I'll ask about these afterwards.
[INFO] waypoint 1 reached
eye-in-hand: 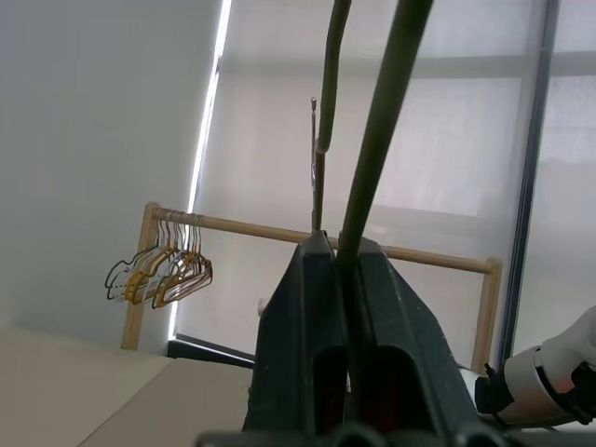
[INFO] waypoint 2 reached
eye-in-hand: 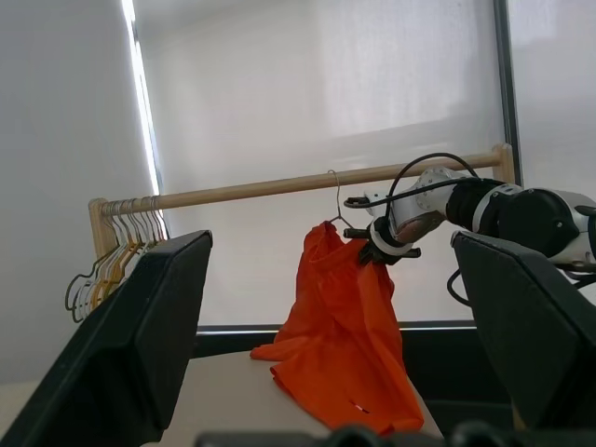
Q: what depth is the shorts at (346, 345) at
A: Close to 630mm.
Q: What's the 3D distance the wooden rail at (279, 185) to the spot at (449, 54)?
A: Around 804mm, point to point.
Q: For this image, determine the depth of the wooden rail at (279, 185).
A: That's 721mm.
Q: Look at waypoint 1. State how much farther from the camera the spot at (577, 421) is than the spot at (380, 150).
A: By about 236mm.
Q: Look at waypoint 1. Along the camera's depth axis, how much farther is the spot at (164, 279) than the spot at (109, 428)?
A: 262mm more distance.
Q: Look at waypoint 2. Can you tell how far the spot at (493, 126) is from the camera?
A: I'd estimate 1146mm.
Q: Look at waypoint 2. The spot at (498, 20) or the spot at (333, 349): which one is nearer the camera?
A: The spot at (333, 349).
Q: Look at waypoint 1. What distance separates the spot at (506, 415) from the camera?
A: The spot at (506, 415) sits about 335mm away.
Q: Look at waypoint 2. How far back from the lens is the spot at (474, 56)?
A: The camera is 1120mm from the spot at (474, 56).
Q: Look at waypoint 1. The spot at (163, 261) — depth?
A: It's roughly 836mm from the lens.
